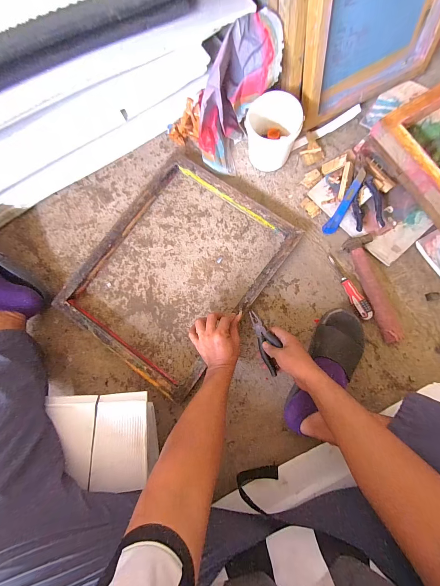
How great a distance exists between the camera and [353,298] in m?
0.596

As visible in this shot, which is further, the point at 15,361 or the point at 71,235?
the point at 71,235

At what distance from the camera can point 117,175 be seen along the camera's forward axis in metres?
0.681

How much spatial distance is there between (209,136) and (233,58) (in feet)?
0.532

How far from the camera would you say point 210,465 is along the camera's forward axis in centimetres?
36.8

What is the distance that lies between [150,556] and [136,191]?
2.285 feet

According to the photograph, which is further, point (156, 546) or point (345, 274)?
point (345, 274)

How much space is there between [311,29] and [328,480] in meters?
0.880

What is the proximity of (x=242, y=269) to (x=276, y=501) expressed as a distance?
50.0cm

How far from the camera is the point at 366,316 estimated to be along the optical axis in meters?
0.579

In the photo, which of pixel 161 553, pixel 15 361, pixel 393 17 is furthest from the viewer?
pixel 393 17

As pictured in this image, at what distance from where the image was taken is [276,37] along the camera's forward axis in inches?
21.30

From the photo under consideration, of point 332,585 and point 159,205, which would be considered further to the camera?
point 159,205

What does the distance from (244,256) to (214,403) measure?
14.25 inches

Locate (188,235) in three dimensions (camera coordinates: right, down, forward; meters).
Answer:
(-0.083, -0.150, 0.658)

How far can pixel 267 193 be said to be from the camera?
66.5cm

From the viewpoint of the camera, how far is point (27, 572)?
1.138ft

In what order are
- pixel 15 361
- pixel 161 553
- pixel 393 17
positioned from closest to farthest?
pixel 161 553 < pixel 15 361 < pixel 393 17

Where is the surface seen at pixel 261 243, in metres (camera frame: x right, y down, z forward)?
(0.108, -0.127, 0.652)

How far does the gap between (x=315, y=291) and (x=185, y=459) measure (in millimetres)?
461

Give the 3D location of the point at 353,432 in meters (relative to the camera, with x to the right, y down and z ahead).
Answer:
(0.197, 0.207, 0.374)

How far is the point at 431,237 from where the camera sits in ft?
1.994

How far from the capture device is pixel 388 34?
1.898 ft
